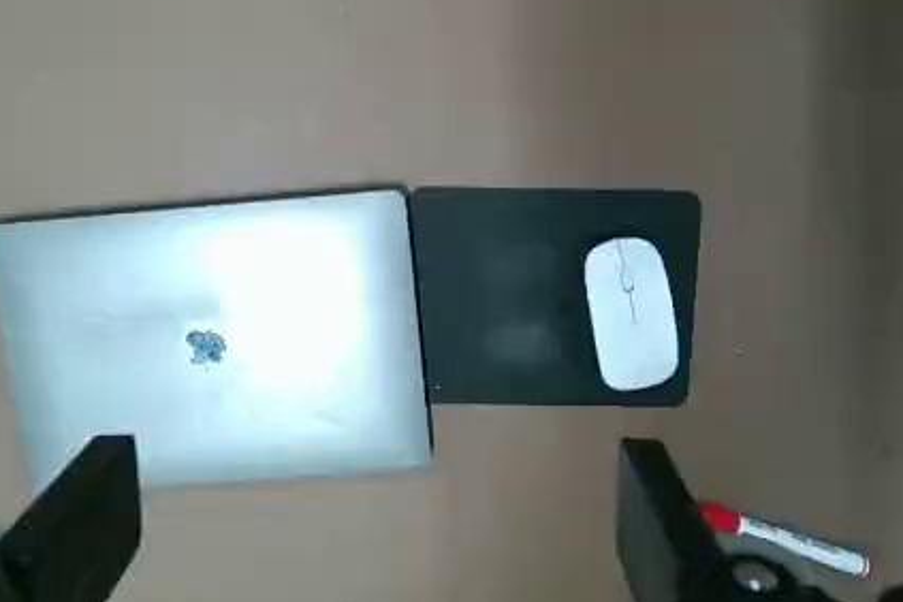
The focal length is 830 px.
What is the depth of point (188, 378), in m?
0.604
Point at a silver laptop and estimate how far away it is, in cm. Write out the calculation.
Location: (242, 336)
Opposite edges: (8, 362), (417, 327)
Size in pixels = √((417 - 8)² + (362 - 327)²) = 410 px
True size ≈ 30.1 cm
Distance from the camera = focal length · true size / size in pixels = 830 · 30.1 / 410 = 60.9 cm
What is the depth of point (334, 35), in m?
0.573
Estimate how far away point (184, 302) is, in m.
0.594
